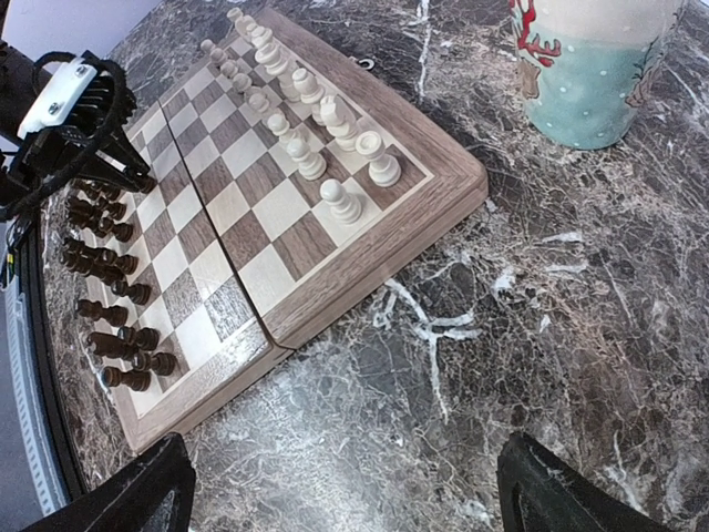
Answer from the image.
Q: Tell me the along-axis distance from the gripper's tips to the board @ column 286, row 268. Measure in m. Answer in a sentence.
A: The along-axis distance from the fingertips to the board @ column 286, row 268 works out to 0.124m.
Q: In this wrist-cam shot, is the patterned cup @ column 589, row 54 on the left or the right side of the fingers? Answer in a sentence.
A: Horizontally, the patterned cup @ column 589, row 54 is offset from the gripper to the right.
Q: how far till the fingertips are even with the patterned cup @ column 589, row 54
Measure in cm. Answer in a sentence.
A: The gripper's remaining advance to be level with the patterned cup @ column 589, row 54 is 8.2cm.
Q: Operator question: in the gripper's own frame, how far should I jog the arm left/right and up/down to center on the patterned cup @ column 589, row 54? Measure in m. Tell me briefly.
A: You'd move 0.101m to the right and 0.116m up.
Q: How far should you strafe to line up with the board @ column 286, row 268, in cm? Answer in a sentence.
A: Lining my fingers up with the board @ column 286, row 268 takes a sideways move of 3.3cm to the left.
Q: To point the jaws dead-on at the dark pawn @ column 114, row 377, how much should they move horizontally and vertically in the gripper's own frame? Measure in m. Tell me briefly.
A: Go 0.144m to the left and 0.061m down.
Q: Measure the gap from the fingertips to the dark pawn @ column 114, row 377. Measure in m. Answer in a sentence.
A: Right now, the dark pawn @ column 114, row 377 is 0.180m from the gripper tips.
